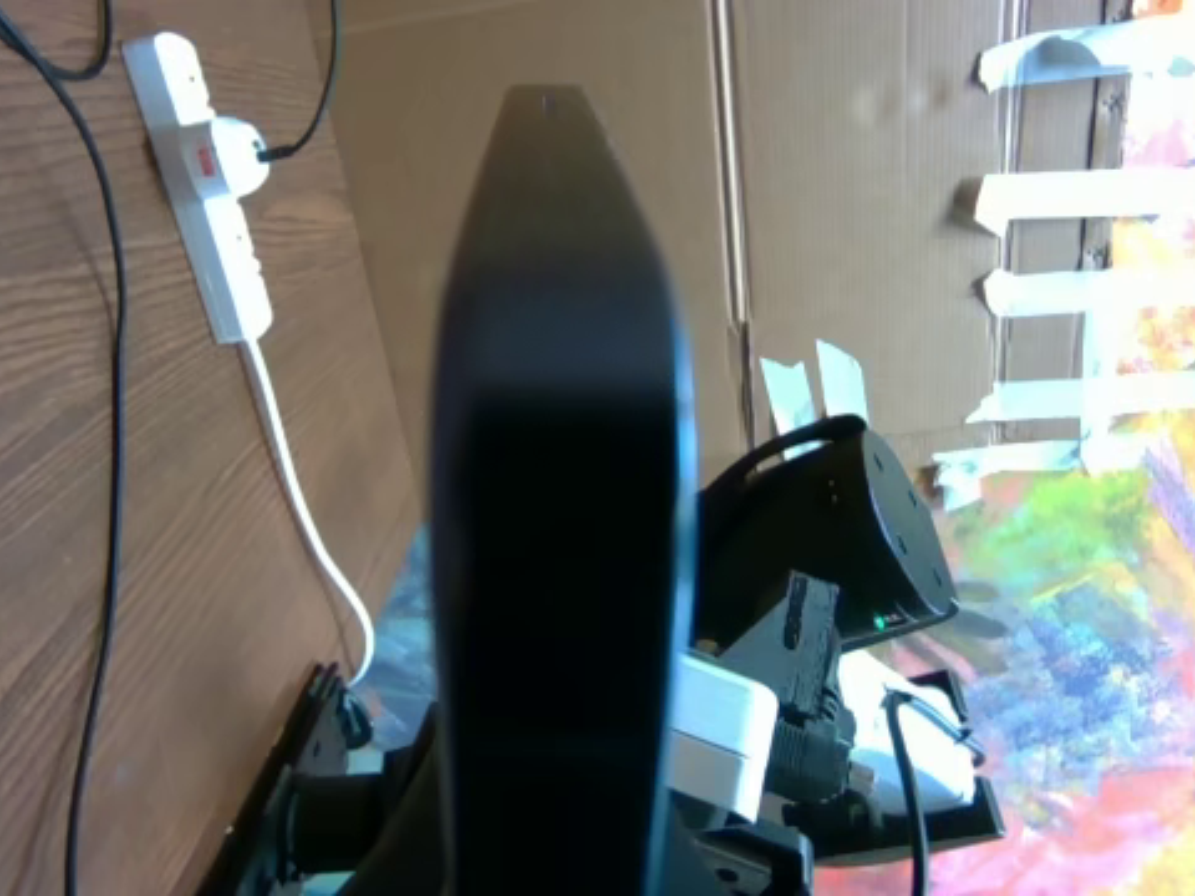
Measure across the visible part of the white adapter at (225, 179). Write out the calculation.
Real size ≈ 6.7 cm
Opposite edges: (171, 197), (268, 165)
Size in pixels = √((268 − 171)² + (197 − 165)²) = 102 px
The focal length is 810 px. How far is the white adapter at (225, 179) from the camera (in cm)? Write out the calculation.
Depth = focal length × real size / size in pixels = 810 × 6.7 / 102 = 53.2 cm
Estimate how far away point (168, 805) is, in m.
0.465
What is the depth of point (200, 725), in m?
0.506
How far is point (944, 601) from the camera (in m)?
0.227
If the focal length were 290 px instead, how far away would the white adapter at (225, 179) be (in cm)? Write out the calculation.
Depth = focal length × real size / size in pixels = 290 × 6.7 / 102 = 19.0 cm
